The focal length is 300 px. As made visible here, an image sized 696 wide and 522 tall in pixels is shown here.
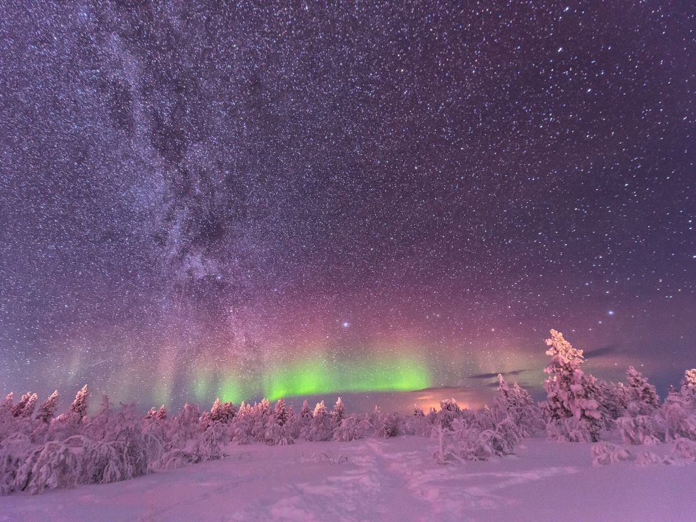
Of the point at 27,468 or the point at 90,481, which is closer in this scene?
the point at 27,468

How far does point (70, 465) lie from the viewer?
6.71m

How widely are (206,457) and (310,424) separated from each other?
1861 cm

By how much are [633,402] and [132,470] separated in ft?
76.9

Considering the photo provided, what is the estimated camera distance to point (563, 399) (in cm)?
1599

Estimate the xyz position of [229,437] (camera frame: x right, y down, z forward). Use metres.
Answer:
(-10.51, 15.59, 25.46)

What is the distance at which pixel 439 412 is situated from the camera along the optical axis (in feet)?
92.4

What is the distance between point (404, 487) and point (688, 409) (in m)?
11.0

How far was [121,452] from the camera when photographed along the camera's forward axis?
27.5 feet

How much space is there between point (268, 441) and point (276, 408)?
43.8 ft

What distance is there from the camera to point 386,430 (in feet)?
79.2

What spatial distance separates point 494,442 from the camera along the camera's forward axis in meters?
10.9

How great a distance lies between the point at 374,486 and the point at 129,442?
728 centimetres

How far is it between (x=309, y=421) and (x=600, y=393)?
25128 millimetres

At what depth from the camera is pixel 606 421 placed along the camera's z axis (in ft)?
61.6

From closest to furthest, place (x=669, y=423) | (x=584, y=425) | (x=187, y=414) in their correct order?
(x=669, y=423)
(x=584, y=425)
(x=187, y=414)

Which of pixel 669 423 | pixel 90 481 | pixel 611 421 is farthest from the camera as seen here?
pixel 611 421

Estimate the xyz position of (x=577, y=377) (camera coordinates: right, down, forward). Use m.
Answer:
(11.48, 5.95, 15.68)

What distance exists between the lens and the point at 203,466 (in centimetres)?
1097

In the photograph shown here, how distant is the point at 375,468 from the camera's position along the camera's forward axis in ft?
32.8

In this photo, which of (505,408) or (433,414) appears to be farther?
(433,414)

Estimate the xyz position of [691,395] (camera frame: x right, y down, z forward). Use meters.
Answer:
(16.92, 6.72, 15.75)

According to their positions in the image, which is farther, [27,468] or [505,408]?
[505,408]
